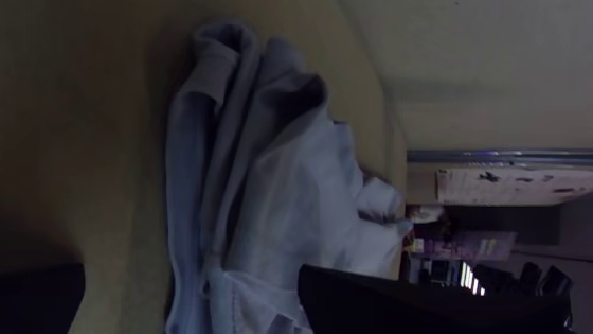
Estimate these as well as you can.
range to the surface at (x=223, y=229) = 12.3 cm
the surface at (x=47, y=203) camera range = 9.0 cm
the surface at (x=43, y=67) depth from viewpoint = 8.9 cm
